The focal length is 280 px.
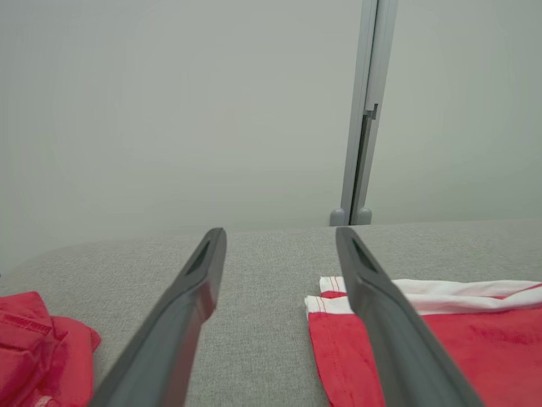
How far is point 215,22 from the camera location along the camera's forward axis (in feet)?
1.827

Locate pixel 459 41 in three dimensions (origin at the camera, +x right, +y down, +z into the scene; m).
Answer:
(0.408, -0.352, 0.574)

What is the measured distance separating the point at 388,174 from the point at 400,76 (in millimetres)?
229

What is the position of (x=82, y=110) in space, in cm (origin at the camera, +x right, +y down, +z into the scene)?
(-40.4, -19.9, 61.4)

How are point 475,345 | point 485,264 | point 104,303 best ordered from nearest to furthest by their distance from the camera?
point 475,345 < point 104,303 < point 485,264

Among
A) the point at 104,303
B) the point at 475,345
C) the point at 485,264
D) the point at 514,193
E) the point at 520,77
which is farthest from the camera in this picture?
the point at 514,193

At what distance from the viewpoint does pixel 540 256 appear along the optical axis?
317 mm

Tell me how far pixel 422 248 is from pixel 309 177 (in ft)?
1.277

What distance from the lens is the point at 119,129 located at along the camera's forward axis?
2.082ft

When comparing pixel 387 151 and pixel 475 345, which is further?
pixel 387 151

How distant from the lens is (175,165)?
0.673 m

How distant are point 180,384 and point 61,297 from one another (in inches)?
11.98

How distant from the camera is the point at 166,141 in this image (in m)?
0.648

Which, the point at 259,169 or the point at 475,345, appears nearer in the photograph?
the point at 475,345

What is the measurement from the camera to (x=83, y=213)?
0.714 m

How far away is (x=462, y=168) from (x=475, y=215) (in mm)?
166

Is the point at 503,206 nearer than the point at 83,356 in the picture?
No

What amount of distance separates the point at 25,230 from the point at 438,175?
1.089 metres

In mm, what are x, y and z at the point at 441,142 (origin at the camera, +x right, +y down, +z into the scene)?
(425, -152, 667)

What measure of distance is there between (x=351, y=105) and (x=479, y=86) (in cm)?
30.3

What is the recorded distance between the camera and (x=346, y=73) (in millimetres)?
602

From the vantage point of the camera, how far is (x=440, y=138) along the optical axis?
662mm

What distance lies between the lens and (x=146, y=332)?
6.3 centimetres
